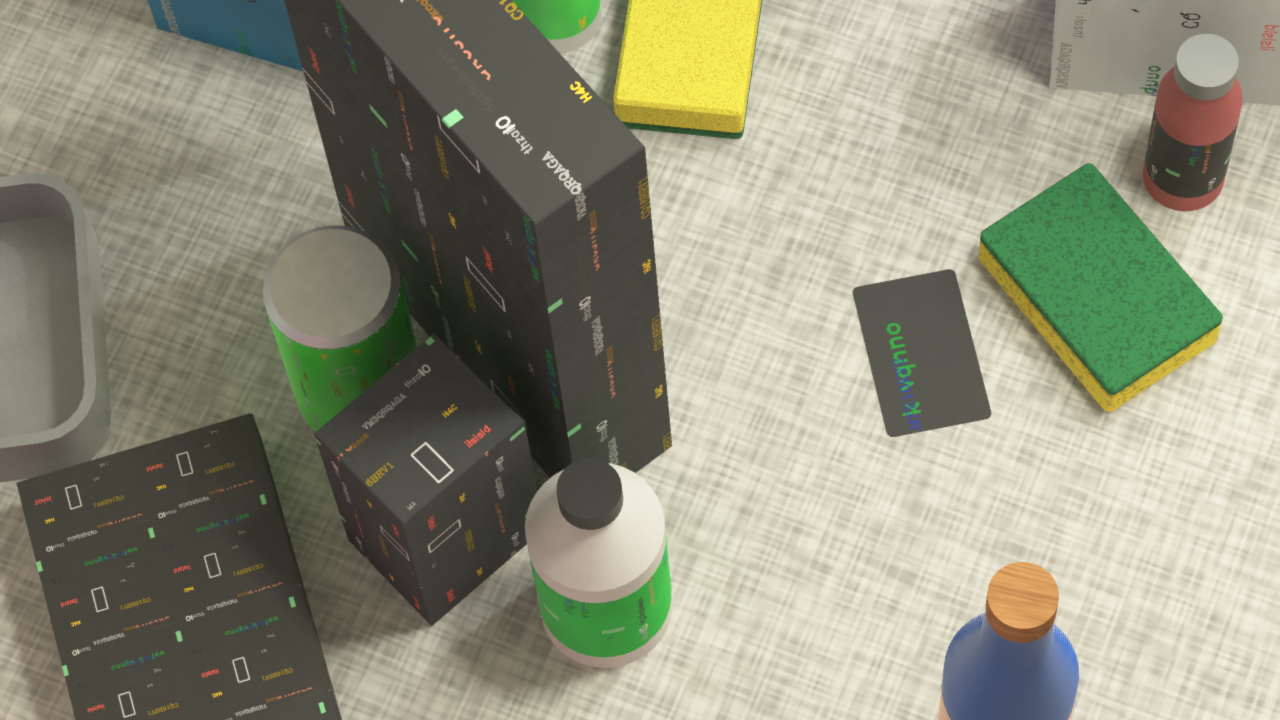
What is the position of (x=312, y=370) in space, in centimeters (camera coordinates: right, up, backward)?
(-15.8, -0.5, -164.6)

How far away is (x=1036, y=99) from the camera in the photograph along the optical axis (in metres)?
1.794

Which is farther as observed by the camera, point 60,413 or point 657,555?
point 60,413

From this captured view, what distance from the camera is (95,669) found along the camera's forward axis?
1644 mm

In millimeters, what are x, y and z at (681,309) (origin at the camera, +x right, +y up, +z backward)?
(21, 26, -1751)

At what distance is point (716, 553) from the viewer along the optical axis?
1.692m

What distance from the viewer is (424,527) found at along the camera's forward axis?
1585 millimetres

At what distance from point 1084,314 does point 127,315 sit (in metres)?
0.490

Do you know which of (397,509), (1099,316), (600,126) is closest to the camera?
(600,126)

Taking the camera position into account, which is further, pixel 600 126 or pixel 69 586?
pixel 69 586

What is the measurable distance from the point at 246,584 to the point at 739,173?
34.2cm

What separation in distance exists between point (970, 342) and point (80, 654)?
1.547 ft

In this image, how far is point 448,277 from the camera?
1625 mm

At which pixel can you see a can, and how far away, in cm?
[336,316], 162.1 cm

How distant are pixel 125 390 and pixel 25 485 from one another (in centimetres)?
8.5

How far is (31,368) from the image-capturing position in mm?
1750

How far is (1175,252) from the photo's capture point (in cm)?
175.2

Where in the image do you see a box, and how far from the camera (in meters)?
(500, 210), 1.456 meters

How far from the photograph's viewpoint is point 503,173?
1432 millimetres
